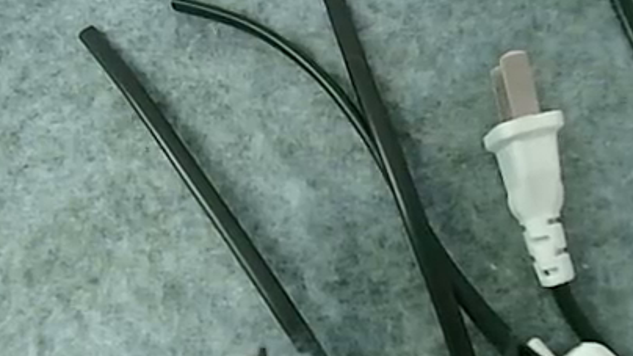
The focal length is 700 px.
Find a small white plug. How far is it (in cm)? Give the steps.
Pixel: (524, 141)
Edges: (518, 51), (533, 263)
Apparent size = √((533 - 518)² + (263 - 51)²) = 213 px
Actual size ≈ 5.2 cm
Depth = focal length × actual size / apparent size = 700 × 5.2 / 213 = 17.1 cm
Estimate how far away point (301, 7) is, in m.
0.194
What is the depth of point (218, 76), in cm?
19.4
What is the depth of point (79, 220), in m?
0.193
